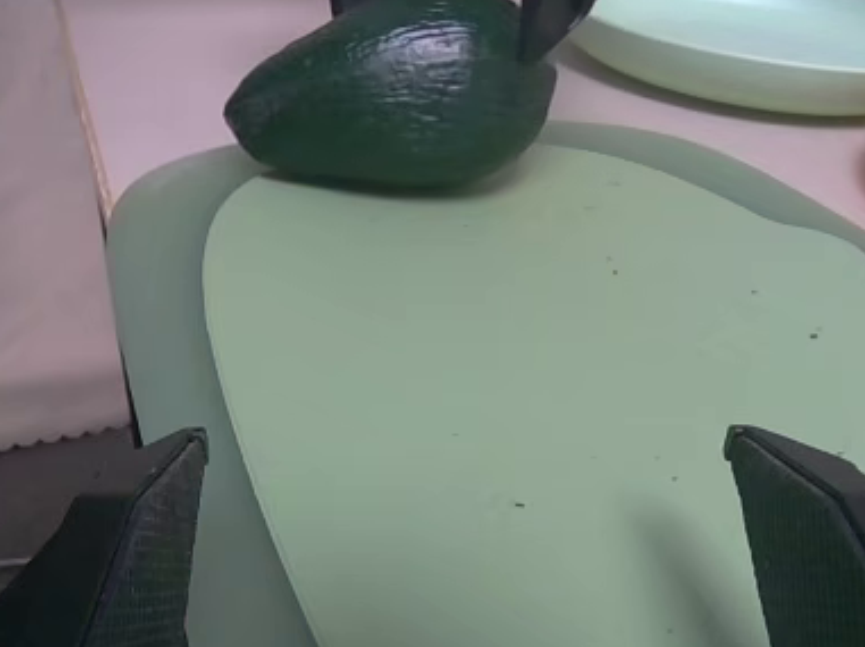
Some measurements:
the avocado measured length (cm) = 7.8
the avocado camera depth (cm) = 24.6
the avocado width, estimated (cm) = 5.5
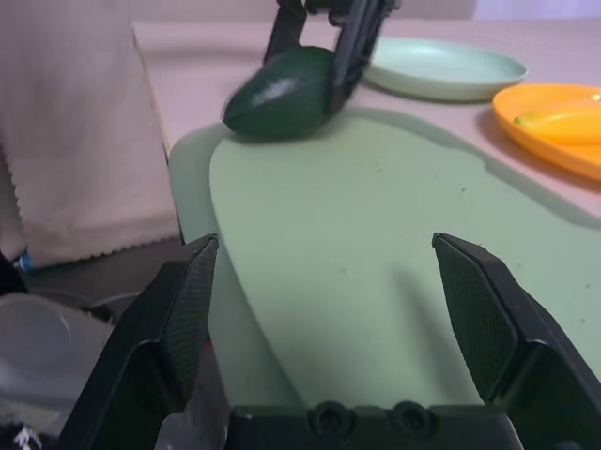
the dark green avocado camera depth (cm) = 24.5
the dark green avocado width, estimated (cm) = 6.0
